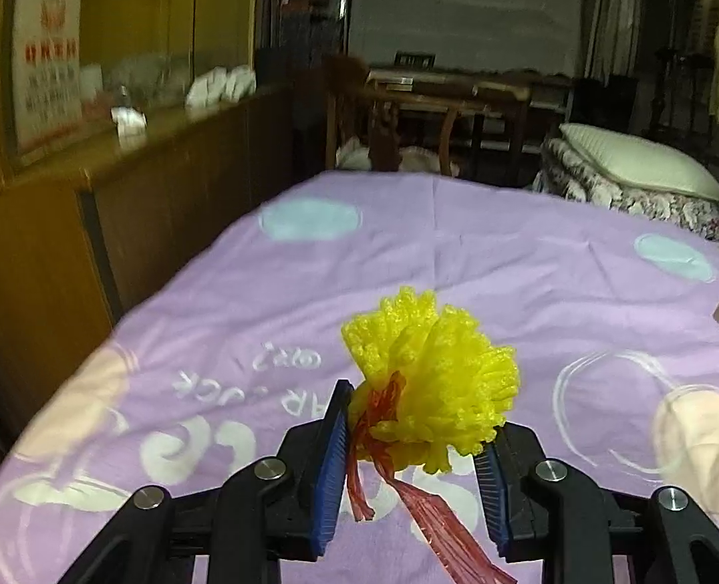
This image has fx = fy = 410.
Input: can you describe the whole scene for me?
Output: a gripper is holding a bumpy bundle tied with a ribbon-like strip over a large patterned cloth. a wooden cabinet or counter runs along the left side, and wooden furniture stands at the back of the dim room. on the right there's a pillow resting on a floral fabric.
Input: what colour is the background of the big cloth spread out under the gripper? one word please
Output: purple
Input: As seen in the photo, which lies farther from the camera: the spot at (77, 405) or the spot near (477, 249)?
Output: When the spot at (77, 405) and the spot near (477, 249) are compared by camera distance, the farther is the spot near (477, 249).
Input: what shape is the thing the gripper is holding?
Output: it's a bunched-up, roughly rounded puff with a bumpy surface.
